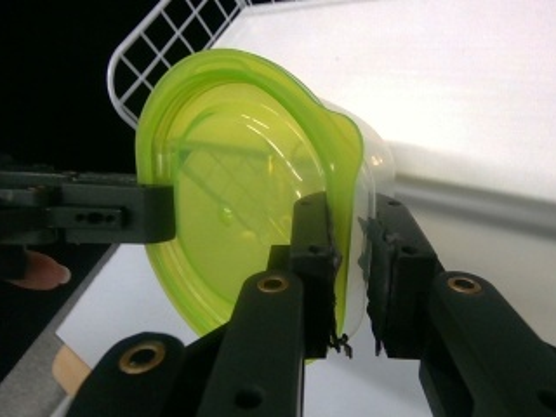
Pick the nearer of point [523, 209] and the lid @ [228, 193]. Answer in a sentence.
Weighing point [523, 209] against the lid @ [228, 193] for camera distance, the nearer is the lid @ [228, 193].

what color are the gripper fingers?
The gripper fingers are black.

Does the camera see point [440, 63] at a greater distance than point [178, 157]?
yes

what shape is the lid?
Round with a pull tab

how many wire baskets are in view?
There is one wire basket.

